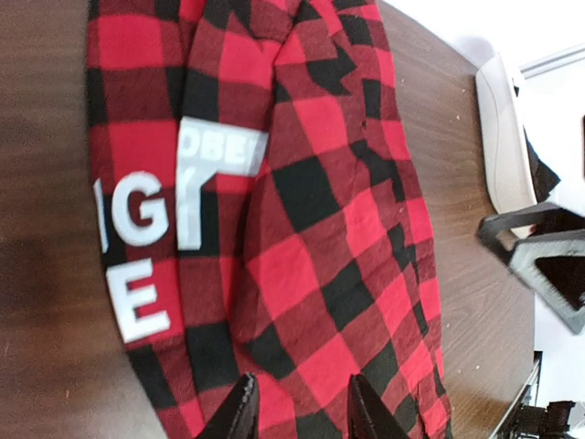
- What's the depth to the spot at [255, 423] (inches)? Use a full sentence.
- Seen from the camera, the spot at [255, 423] lies at a depth of 3.4in.
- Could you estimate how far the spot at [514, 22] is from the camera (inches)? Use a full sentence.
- Measured from the camera, the spot at [514, 22] is 15.4in away.
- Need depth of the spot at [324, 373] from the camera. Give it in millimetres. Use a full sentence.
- The estimated depth of the spot at [324, 373] from the camera is 185mm.
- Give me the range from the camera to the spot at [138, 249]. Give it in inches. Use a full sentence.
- Looking through the camera, the spot at [138, 249] is about 5.5in away.
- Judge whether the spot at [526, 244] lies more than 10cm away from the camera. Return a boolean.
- true
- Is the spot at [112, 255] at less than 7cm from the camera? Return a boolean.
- false
